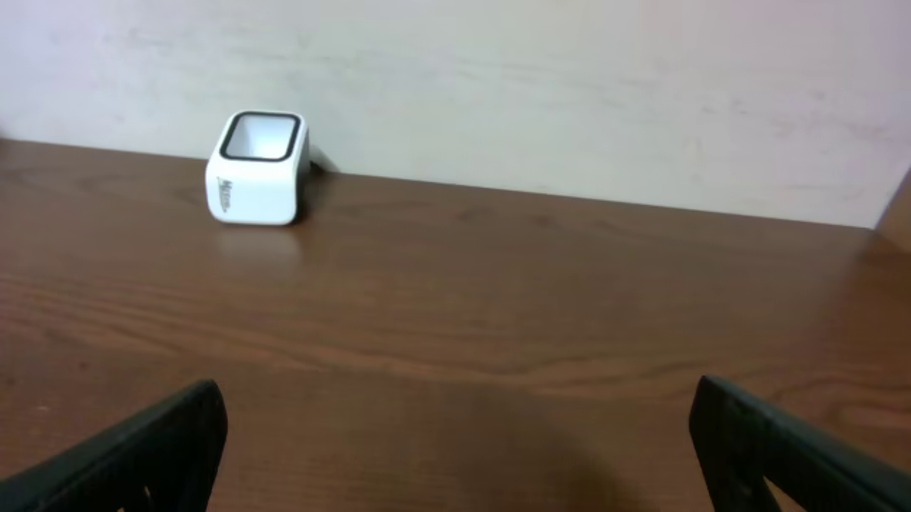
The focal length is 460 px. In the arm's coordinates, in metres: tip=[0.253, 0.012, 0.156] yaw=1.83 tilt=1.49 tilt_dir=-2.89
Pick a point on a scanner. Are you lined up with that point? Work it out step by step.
Scanner: at (256, 168)
Where the gripper would land if it went straight down: below the picture
Error right in the picture ≈ -0.187 m
Error up in the picture ≈ 0.365 m
Picture right, in the arm's axes = (cos(yaw), sin(yaw)) = (cos(1.83), sin(1.83)) = (-0.256, 0.967)
Picture up, in the arm's axes = (-sin(yaw), cos(yaw)) = (-0.967, -0.256)
Move = error right · picture right + error up · picture up = -0.187 · (-0.256, 0.967) + 0.365 · (-0.967, -0.256) = (-0.305, -0.274) m
Target = tip + move = (0.253, 0.012) + (-0.305, -0.274) = (-0.052, -0.262) m
Length of the move = √((-0.305)² + (-0.274)²) = 0.410 m
Lined up (within 0.02 m)? 0.410 ≥ 0.02, so no
